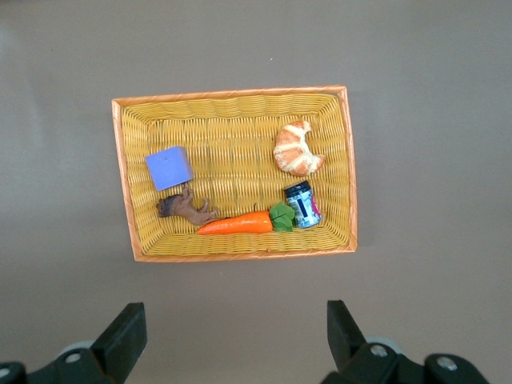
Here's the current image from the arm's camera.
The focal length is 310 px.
- the purple cube at (170, 167) height off gripper centerline, wrist view: up: 61 mm
- fingertip-to-small brown figurine at (177, 204) lateral offset: left: 130 mm
- distance, fingertips to the yellow basket at (226, 130): 445 mm
